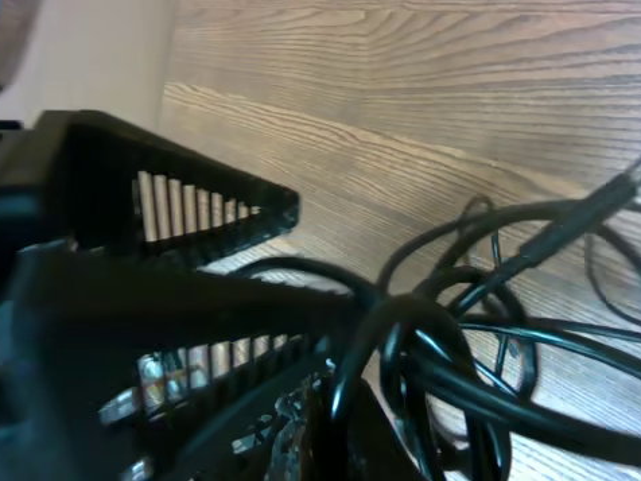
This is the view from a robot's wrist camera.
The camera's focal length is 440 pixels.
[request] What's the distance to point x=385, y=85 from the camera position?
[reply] About 45.0 cm.
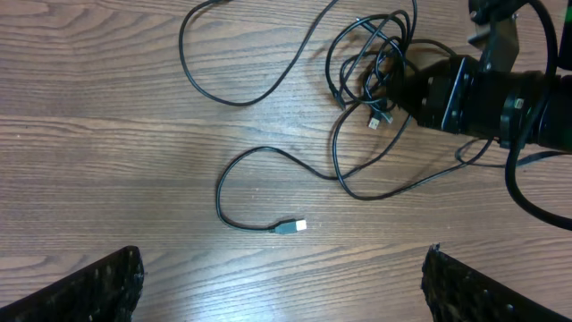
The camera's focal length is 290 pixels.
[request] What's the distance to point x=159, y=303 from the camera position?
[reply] About 36.3 cm.
